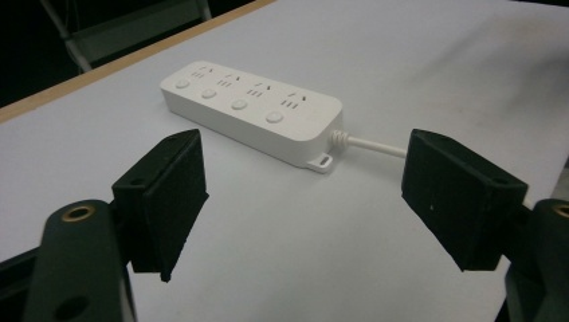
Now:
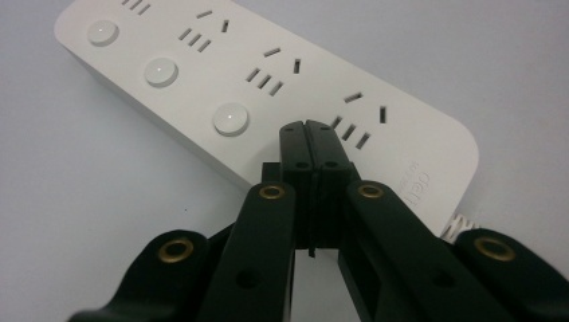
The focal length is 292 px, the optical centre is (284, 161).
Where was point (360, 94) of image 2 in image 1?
[294, 93]
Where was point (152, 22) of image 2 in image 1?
[205, 79]
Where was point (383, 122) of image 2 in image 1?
[303, 100]
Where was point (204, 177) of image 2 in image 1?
[224, 141]
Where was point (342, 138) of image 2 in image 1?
[286, 106]
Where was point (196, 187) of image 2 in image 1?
[220, 145]
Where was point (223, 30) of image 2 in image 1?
[237, 79]
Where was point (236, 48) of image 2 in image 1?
[242, 84]
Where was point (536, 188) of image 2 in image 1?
[384, 132]
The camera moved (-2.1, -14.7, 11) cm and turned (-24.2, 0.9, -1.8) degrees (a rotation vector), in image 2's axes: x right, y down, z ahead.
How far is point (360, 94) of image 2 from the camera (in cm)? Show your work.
Same point in image 1: (294, 93)
Lens distortion: small
Without the rotation = (294, 93) rotated by (24.2, -0.9, 1.8) degrees = (296, -61)
Disparity in y = -61 - 94 = -155 px
Pixels from centre = -61 - 161 = -222 px
Depth = (focal length * move down - pixels from centre * move ahead) / disparity = (292 * (-14.7) - (-222) * 11) / (-155) = (-4292.4 - (-2442)) / (-155) = -1850.4 / (-155) = 11.9 cm
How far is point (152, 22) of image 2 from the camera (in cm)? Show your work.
Same point in image 1: (205, 79)
Lens distortion: small
Without the rotation = (205, 79) rotated by (24.2, -0.9, 1.8) degrees = (184, -88)
Disparity in y = -88 - 22 = -110 px
Pixels from centre = -88 - 161 = -249 px
Depth = (focal length * move down - pixels from centre * move ahead) / disparity = (292 * (-14.7) - (-249) * 11) / (-110) = (-4292.4 - (-2739)) / (-110) = -1553.4 / (-110) = 14.1 cm
